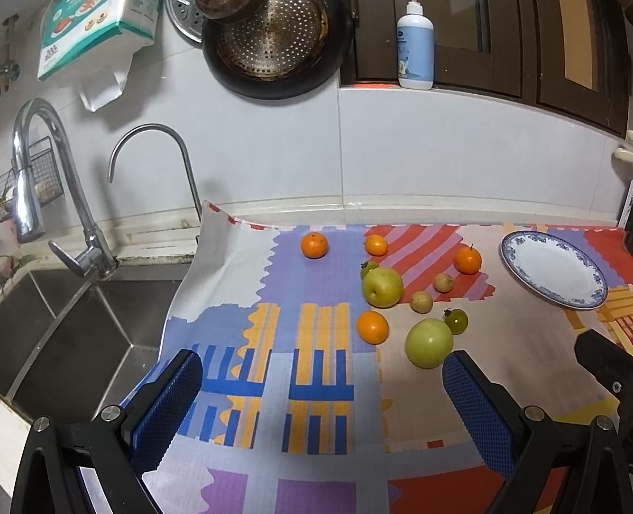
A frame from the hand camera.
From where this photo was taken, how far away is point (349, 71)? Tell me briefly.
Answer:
Depth: 43.0 cm.
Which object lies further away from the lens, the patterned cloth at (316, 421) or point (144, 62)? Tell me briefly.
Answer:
Point (144, 62) is farther.
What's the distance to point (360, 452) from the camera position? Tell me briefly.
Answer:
It's about 19.8 cm away.
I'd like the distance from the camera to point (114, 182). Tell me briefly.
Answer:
Somewhere near 49.2 cm.
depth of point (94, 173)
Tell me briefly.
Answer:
It's 47.9 cm away.
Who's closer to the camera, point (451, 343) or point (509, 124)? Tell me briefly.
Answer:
Point (451, 343) is the nearer one.
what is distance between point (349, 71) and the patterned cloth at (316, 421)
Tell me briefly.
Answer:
They're about 51.2 cm apart.
